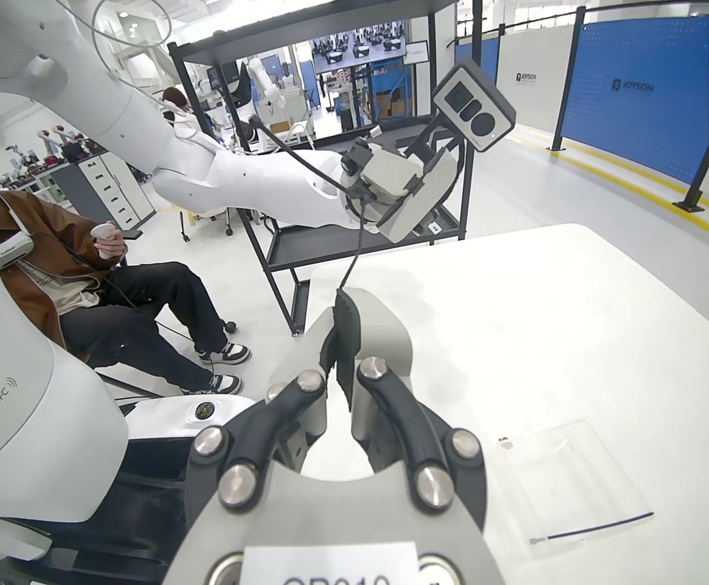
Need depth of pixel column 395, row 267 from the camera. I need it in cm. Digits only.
52.5
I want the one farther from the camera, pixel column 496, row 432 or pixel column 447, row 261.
pixel column 447, row 261
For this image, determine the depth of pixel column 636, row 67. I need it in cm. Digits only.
108.0
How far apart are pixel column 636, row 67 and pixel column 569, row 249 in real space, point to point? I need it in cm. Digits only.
140.9
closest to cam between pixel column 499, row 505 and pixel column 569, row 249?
pixel column 499, row 505
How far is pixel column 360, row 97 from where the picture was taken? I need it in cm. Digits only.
209.4
